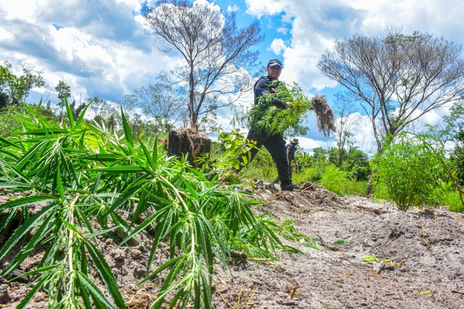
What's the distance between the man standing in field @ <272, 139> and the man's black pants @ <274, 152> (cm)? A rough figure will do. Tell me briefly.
That's roughly 19 cm.
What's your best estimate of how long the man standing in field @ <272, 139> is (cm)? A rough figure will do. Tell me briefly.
It comes to about 173 cm.
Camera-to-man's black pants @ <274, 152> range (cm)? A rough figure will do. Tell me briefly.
467 cm from the camera.
